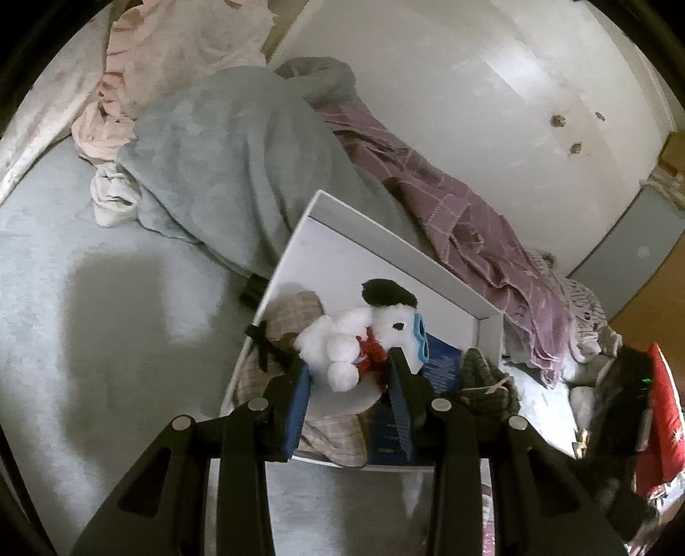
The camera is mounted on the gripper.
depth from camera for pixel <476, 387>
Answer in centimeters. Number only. 23.3
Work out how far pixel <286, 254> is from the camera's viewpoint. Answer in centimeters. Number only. 17.4
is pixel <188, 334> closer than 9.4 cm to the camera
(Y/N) N
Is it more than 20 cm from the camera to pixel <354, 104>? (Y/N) Y
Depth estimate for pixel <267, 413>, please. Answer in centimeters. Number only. 7.4
